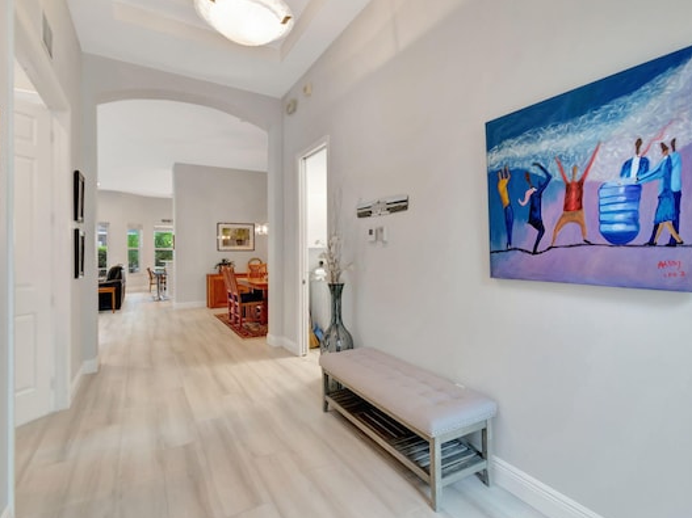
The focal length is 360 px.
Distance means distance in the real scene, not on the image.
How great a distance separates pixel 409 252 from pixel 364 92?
4.88 ft

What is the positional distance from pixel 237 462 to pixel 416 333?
1.37 meters

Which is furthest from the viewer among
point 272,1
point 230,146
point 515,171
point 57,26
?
point 230,146

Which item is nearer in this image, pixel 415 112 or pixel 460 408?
pixel 460 408

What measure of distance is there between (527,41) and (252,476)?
2.73 metres

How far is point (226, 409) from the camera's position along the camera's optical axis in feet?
9.73

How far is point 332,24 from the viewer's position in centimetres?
327

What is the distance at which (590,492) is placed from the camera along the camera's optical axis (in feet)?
4.81

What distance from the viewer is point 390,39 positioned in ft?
8.92

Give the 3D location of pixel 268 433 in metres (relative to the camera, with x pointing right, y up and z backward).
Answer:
(-0.53, -1.22, -2.56)

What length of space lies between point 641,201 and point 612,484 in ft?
3.76

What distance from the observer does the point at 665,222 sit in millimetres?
1186

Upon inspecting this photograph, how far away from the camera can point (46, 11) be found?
2460 millimetres

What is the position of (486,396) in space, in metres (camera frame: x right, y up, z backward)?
(0.78, -0.76, -1.92)

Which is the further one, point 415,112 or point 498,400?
point 415,112

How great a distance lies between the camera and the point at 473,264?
2014mm

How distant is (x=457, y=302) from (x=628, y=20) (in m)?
1.51

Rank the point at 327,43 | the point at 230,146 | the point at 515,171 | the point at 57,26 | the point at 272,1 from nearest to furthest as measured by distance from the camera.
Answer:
the point at 515,171, the point at 272,1, the point at 57,26, the point at 327,43, the point at 230,146

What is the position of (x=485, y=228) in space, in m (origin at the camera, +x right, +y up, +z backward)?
(0.78, 0.17, -1.94)

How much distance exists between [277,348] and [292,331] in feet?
1.31

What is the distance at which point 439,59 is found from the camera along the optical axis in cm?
224

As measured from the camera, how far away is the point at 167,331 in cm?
595

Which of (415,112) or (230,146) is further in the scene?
(230,146)
